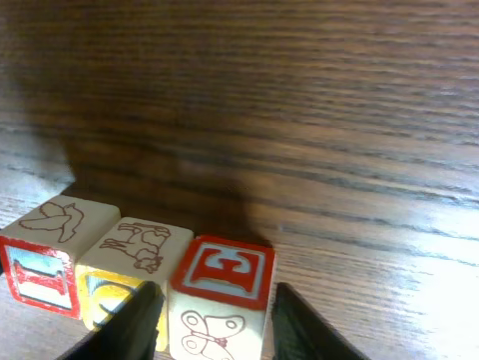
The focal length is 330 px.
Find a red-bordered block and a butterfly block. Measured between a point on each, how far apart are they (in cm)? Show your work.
Red-bordered block: at (224, 271), depth ≈ 9.9 cm
Butterfly block: at (49, 238), depth ≈ 10.3 cm
Gap across the image ≈ 5.7 cm
Depth gap = 10.3 - 9.9 = 0.4 cm
Straight-line distance = √(gap across the image² + depth gap²) = √(5.7² + 0.4²) = 5.7 cm
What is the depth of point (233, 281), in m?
0.095
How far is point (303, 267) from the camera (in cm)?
11.4
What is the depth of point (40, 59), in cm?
11.1
